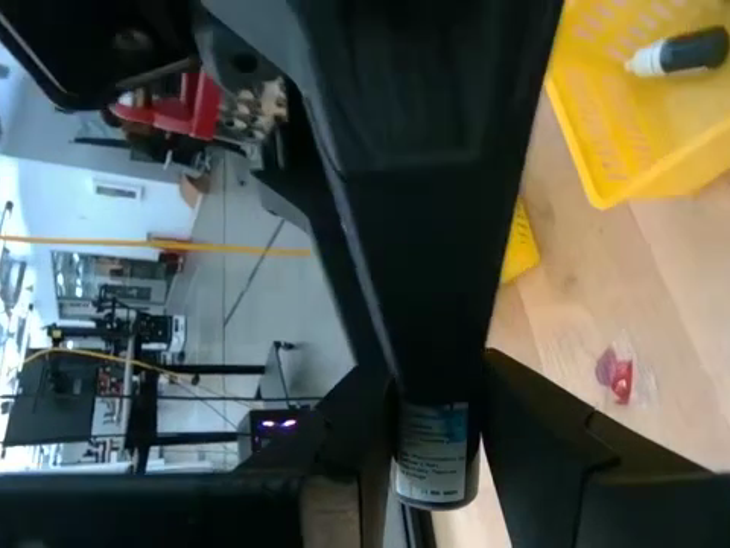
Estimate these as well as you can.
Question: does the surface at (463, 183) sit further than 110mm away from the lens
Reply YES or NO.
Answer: NO

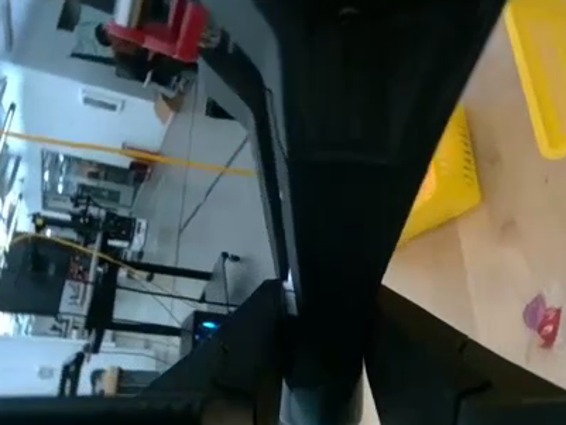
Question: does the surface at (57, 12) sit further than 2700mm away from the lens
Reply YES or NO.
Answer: YES

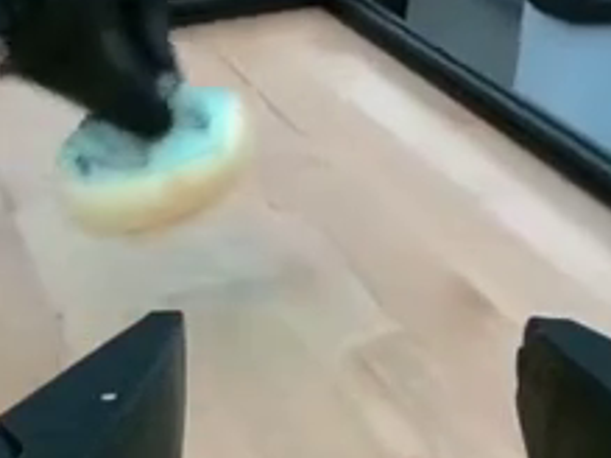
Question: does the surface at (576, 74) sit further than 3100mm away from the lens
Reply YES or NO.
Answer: NO

